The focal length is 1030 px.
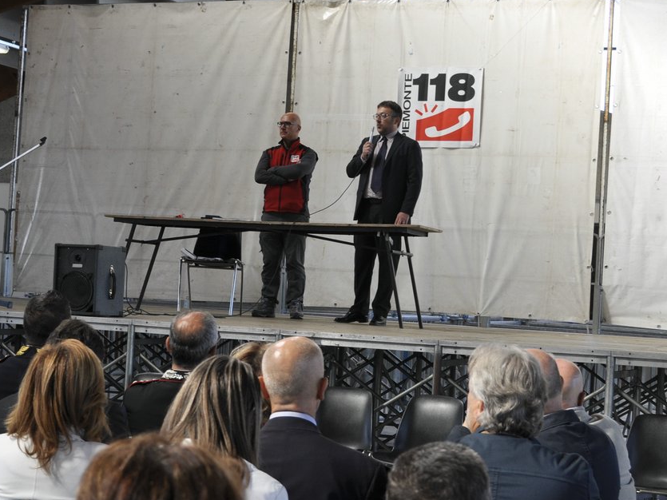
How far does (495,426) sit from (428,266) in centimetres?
623

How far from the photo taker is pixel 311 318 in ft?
28.3

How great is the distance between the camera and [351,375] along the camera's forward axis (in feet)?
30.5

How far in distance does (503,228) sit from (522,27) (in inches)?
65.8

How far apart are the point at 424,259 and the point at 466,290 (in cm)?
44

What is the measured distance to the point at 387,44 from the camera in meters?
8.94

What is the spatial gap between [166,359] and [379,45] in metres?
4.37

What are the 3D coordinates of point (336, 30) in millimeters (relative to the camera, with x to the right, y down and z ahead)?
(27, -1927, 9065)

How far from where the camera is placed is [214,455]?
151 centimetres

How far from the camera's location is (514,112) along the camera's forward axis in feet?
28.3

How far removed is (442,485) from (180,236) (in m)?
7.41

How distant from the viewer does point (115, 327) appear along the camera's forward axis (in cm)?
713

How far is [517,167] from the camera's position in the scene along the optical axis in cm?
858

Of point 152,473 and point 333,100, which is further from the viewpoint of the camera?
point 333,100

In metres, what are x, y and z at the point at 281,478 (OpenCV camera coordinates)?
(-0.12, 0.54, 2.46)

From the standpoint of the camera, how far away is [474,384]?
2.68 m

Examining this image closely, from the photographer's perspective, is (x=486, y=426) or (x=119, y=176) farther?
(x=119, y=176)

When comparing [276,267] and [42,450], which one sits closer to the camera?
[42,450]

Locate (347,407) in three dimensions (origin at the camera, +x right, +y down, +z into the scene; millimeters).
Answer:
(66, 781, 5138)

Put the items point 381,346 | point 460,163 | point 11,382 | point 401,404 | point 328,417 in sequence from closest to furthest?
point 11,382, point 328,417, point 381,346, point 460,163, point 401,404

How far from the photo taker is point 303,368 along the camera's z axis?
2655mm

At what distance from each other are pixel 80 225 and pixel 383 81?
3.15 meters

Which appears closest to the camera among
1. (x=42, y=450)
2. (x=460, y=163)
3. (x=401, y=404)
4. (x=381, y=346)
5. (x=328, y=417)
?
(x=42, y=450)
